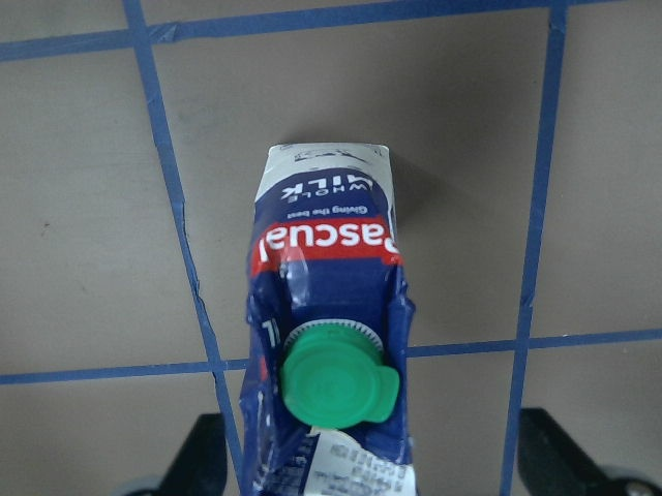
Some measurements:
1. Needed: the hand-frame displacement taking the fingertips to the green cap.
1.1 centimeters to the left, 2.1 centimeters up, 1.8 centimeters back
